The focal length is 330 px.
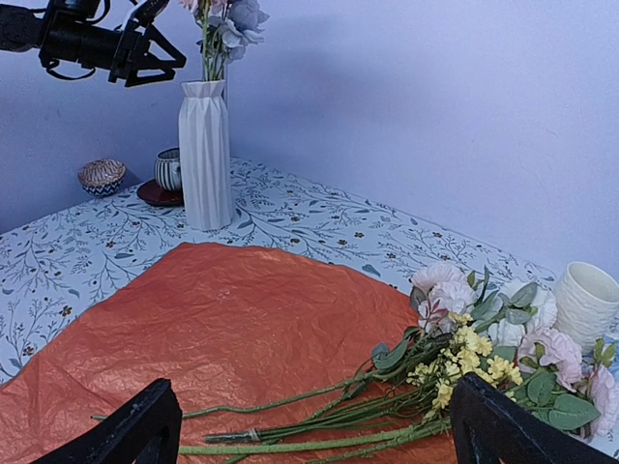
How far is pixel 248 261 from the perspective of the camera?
1.349 feet

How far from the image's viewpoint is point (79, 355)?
0.881 feet

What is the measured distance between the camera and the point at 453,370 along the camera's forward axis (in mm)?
234

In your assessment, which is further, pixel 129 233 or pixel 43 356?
pixel 129 233

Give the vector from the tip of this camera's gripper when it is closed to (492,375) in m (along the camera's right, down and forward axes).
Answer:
(0.144, 0.063, 0.124)

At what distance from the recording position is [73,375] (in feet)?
0.814

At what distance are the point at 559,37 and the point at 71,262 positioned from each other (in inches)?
32.33

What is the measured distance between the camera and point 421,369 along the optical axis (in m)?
0.247

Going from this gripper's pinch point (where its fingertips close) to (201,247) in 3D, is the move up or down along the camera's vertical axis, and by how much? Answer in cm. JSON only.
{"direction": "up", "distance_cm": 2.7}

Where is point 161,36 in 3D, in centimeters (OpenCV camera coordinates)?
(-20.2, -26.2, 35.9)

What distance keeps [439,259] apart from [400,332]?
183mm

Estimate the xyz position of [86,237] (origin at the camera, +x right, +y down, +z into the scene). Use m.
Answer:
(-0.392, 0.012, 0.484)

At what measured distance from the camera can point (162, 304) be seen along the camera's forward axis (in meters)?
0.353

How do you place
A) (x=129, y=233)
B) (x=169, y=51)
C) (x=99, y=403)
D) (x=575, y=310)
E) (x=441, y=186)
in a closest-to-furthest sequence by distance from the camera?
(x=99, y=403)
(x=575, y=310)
(x=169, y=51)
(x=129, y=233)
(x=441, y=186)

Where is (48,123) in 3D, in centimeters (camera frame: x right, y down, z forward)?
(-56.2, -23.0, 52.4)

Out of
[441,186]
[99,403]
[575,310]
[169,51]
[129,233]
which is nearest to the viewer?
[99,403]

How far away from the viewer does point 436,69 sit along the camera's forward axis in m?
0.489

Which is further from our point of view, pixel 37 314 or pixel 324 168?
pixel 324 168

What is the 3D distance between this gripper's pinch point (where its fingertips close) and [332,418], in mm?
170

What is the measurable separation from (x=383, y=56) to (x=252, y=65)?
361 mm

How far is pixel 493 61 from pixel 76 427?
0.701 metres

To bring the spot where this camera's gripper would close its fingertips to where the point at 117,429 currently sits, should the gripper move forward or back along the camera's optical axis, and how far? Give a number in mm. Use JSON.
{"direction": "back", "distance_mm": 32}

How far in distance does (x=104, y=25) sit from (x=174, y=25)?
7.32 inches

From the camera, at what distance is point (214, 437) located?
0.721 ft

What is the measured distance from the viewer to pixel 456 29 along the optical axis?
43.7cm

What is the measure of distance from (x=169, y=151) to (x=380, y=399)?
63.0 centimetres

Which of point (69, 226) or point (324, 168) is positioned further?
point (324, 168)
